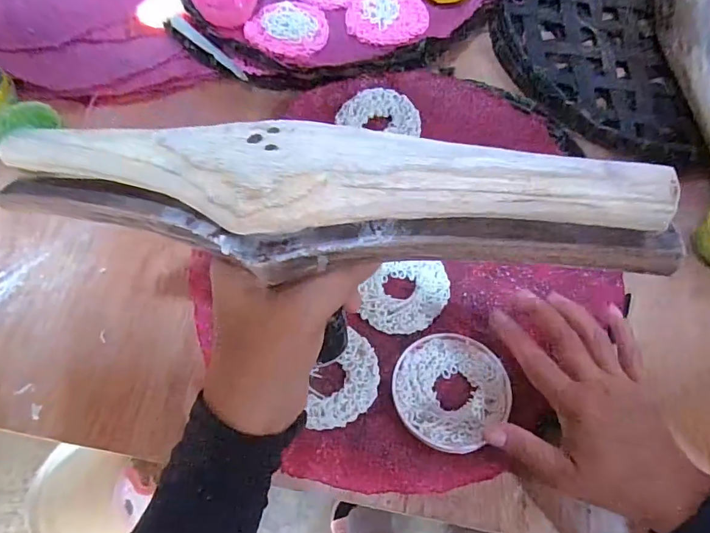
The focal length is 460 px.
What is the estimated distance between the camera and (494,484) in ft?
1.101

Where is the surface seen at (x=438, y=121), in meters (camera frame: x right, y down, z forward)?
(0.081, -0.139, 0.448)

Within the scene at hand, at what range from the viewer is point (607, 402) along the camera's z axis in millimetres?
291

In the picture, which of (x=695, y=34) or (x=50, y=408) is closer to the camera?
(x=50, y=408)

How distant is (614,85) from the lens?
458 millimetres

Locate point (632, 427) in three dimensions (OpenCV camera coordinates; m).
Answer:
(0.175, 0.101, 0.283)

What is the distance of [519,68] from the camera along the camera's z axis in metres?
0.469

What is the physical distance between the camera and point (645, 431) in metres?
0.285

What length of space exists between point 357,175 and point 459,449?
0.787ft

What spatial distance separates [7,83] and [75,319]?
9.86 inches

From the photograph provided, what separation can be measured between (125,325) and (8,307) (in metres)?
0.102

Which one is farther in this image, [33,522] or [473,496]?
[33,522]

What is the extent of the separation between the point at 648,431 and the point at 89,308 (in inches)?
17.03

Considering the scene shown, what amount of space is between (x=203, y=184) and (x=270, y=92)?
1.107 feet

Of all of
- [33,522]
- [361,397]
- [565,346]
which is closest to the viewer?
[565,346]

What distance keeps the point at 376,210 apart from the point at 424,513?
0.855ft

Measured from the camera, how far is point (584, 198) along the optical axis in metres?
0.150

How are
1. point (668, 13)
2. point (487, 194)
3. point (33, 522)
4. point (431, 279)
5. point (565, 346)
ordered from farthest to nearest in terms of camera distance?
1. point (33, 522)
2. point (668, 13)
3. point (431, 279)
4. point (565, 346)
5. point (487, 194)

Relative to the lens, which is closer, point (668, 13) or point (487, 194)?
point (487, 194)

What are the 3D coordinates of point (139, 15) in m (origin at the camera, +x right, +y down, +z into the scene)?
(-0.229, -0.267, 0.509)

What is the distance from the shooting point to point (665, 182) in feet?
0.472

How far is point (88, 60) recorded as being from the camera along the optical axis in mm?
494

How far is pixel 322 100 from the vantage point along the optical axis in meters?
0.452
